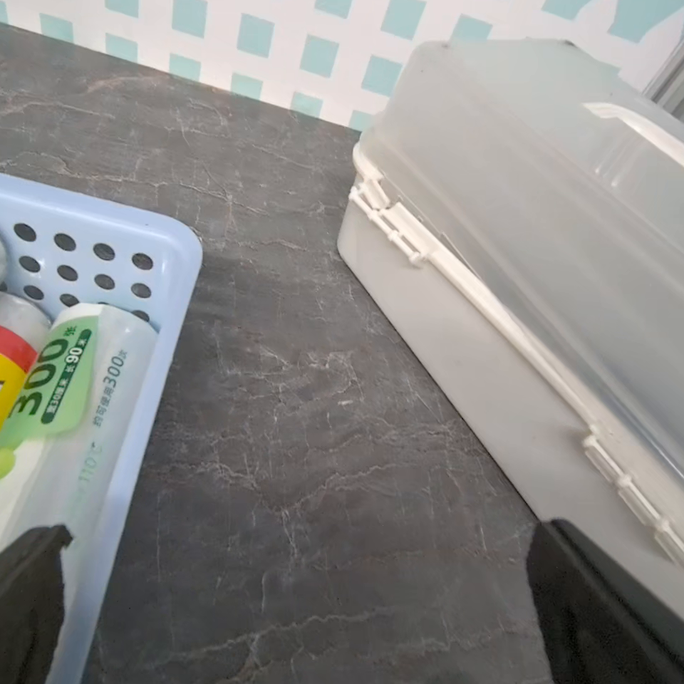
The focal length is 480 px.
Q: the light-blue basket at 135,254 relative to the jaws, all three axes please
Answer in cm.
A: Left: 6.4 cm, up: 1.5 cm, forward: 11.3 cm
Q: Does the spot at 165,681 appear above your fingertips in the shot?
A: No
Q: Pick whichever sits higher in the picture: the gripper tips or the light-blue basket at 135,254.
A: The light-blue basket at 135,254
